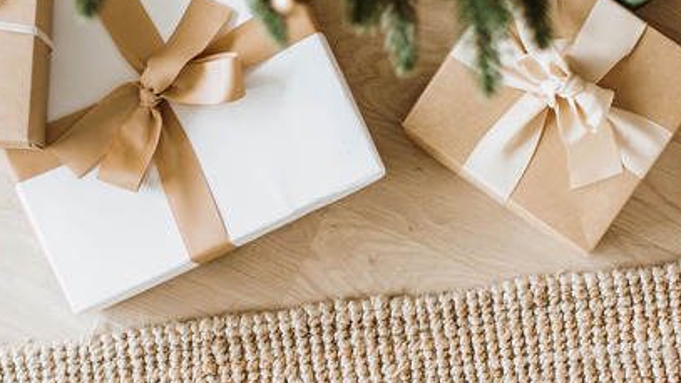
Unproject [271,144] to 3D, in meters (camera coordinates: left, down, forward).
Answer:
(0.07, -0.05, 0.90)

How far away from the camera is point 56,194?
35.6 inches

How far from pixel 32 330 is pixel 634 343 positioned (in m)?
0.69

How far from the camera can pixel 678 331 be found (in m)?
0.99

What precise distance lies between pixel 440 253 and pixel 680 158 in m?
0.30

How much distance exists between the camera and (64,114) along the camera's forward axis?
90 centimetres

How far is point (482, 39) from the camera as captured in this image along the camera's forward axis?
57 cm

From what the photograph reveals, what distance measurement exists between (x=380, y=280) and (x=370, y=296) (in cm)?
2

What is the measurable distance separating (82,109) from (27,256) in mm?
232

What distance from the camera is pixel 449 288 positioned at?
3.34 ft

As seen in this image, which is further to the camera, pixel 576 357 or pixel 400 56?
pixel 576 357

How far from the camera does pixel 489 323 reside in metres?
1.00

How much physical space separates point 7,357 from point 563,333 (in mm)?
635

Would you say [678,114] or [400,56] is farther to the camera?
[678,114]

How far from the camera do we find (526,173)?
927 millimetres

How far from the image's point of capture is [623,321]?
1.00m

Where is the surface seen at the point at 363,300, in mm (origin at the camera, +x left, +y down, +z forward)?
(-27, 125, 1013)

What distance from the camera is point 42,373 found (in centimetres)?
102

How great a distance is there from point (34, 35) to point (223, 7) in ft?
0.60

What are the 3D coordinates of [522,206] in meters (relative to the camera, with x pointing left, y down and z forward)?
(-0.19, 0.02, 0.93)
